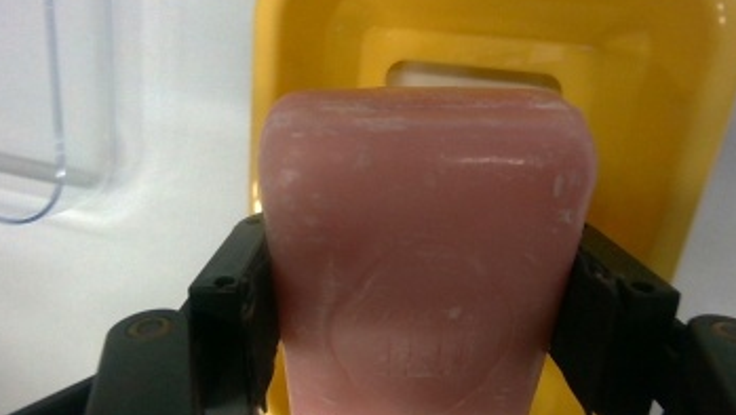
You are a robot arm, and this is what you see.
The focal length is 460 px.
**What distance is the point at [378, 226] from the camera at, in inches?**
2.5

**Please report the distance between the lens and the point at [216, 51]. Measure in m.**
0.137

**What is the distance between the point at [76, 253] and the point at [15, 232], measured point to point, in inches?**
1.1

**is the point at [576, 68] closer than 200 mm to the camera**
Yes

